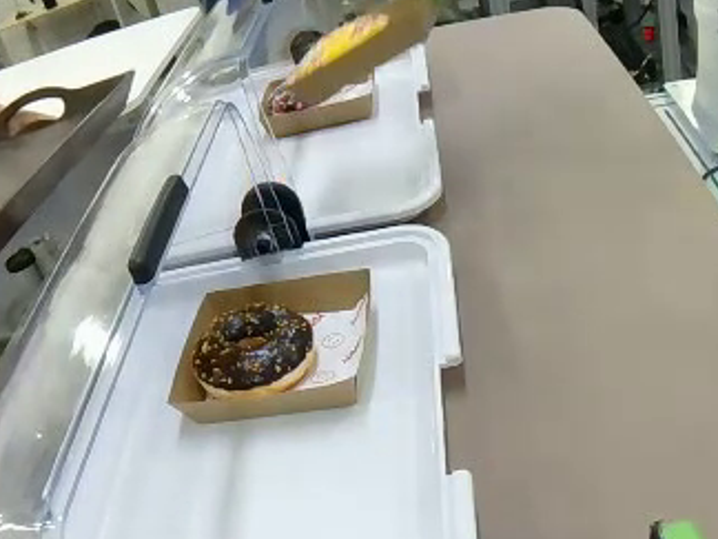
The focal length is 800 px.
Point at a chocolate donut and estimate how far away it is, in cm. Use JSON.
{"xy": [255, 349], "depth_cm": 58.8}
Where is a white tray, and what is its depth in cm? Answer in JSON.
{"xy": [324, 524], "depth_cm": 48.3}
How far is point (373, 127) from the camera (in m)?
0.891
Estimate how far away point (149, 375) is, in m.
0.635
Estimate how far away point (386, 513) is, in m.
0.478
